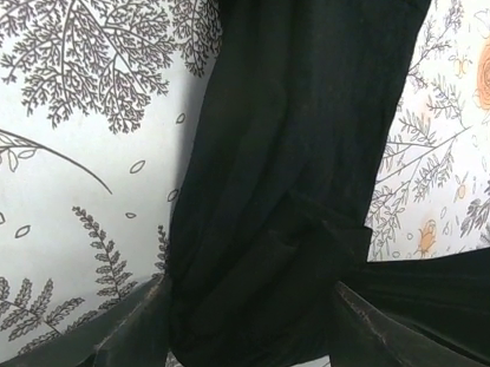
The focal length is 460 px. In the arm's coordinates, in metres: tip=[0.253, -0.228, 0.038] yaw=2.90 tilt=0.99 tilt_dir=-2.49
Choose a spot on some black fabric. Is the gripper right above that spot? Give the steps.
Black fabric: at (321, 23)
Spot straight below the gripper: (238, 287)
Offset right in the image ≈ 0.031 m
Offset up in the image ≈ 0.087 m
Image right, in the arm's axes = (cos(yaw), sin(yaw)) = (cos(2.90), sin(2.90)) = (-0.971, 0.239)
Image up, in the arm's axes = (-sin(yaw), cos(yaw)) = (-0.239, -0.971)
Move = offset right × image right + offset up × image up = 0.031 × (-0.971, 0.239) + 0.087 × (-0.239, -0.971) = (-0.051, -0.077) m
Target = tip + move = (0.253, -0.228) + (-0.051, -0.077) = (0.202, -0.305) m
Distance to move = √((-0.051)² + (-0.077)²) = 0.092 m
Lined up (within 0.02 m)? 0.092 ≥ 0.02, so no
